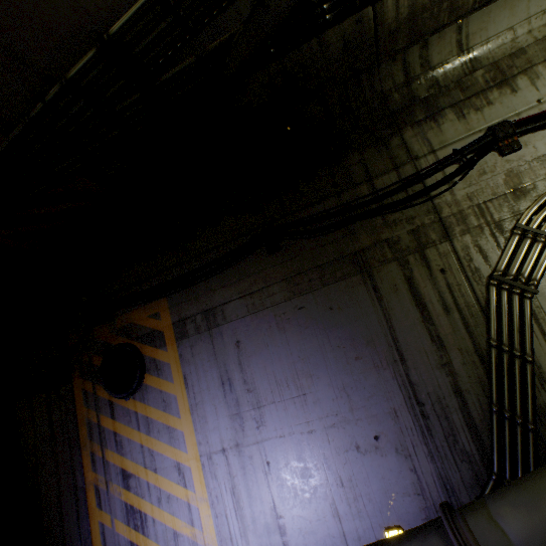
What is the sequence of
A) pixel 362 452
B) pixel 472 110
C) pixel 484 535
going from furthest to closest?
pixel 472 110 → pixel 362 452 → pixel 484 535

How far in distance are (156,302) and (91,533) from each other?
138 inches

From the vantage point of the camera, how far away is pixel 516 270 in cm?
330

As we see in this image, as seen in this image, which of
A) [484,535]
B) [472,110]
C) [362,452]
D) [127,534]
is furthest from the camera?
[127,534]

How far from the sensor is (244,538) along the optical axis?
12.8ft

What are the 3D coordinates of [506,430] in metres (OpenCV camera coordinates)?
(2.33, 1.58, 3.08)

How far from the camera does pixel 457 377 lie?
11.1 ft

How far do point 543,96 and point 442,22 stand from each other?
141 centimetres

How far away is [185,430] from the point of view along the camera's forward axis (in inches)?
175

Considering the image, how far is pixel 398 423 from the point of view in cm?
351

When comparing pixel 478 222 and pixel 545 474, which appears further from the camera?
pixel 478 222

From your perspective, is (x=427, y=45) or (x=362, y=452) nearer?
(x=362, y=452)

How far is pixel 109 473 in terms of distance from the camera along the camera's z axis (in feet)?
15.7

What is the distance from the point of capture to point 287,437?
3933mm

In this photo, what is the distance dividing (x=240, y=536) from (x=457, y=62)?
254 inches

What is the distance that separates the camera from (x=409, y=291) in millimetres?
3726

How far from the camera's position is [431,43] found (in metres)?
3.85

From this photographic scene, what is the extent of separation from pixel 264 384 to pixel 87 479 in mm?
3270

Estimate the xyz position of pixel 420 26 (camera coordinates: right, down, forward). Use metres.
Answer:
(1.66, -2.74, 3.62)

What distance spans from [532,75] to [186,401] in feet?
19.5

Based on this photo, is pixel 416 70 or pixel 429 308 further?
pixel 416 70

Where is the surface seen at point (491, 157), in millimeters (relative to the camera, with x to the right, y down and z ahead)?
(2529, -1332, 3670)

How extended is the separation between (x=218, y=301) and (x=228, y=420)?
5.32 ft
